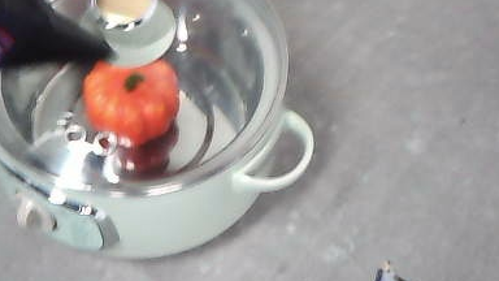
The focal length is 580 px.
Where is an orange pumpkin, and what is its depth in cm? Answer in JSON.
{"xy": [130, 102], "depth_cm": 47.0}
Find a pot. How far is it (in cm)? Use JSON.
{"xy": [159, 198], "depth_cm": 39.7}
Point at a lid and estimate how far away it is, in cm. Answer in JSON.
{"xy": [226, 52], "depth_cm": 51.6}
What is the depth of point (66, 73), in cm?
54.8
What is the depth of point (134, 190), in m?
0.395
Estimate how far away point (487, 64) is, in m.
0.606
